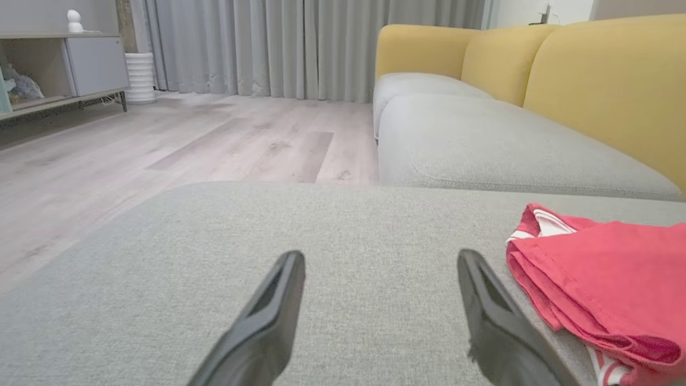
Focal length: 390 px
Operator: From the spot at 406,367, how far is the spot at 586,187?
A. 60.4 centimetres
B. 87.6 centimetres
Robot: A
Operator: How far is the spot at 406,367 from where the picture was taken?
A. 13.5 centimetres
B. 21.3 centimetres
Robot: B
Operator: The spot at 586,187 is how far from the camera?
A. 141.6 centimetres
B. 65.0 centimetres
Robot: B
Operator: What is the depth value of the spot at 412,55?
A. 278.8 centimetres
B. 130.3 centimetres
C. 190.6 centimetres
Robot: A
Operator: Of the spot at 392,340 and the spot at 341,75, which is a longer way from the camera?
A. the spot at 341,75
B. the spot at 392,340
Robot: A
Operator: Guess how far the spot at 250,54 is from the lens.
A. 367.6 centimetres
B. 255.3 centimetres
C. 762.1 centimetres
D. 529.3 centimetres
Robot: A
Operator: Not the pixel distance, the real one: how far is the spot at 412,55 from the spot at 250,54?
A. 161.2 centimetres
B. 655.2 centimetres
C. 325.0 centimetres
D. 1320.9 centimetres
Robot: A
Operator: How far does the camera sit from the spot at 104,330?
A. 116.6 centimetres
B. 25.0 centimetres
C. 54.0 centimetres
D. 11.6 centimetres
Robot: B
